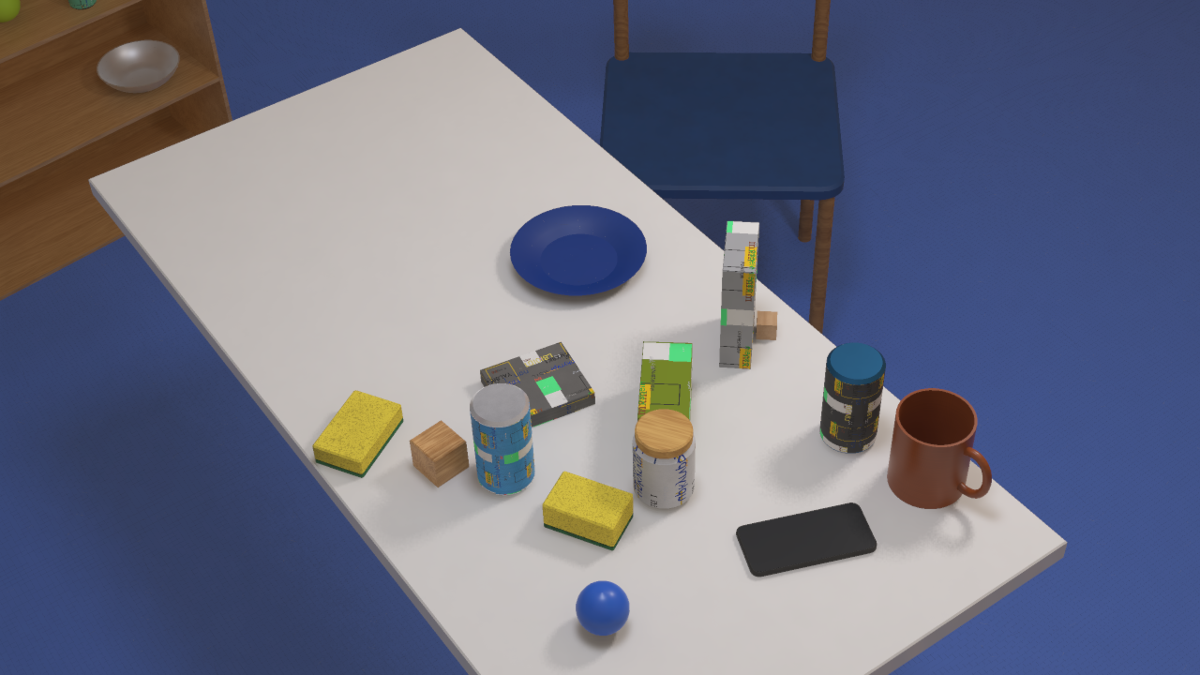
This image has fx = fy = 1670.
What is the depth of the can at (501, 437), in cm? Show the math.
Physical size ≈ 13.2 cm
Endpoints: (497, 383), (507, 494)
Size in the image = √((507 - 497)² + (494 - 383)²) = 111 px
Depth = focal length × physical size / size in the image = 1670 × 13.2 / 111 = 198.6 cm
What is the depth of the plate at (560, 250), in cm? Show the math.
Physical size ≈ 17.7 cm
Endpoints: (510, 250), (646, 250)
Size in the image = 646 - 510 = 136 px
Depth = focal length × physical size / size in the image = 1670 × 17.7 / 136 = 217.3 cm
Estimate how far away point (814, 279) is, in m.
3.099
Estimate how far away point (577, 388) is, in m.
1.979
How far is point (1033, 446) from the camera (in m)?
3.100
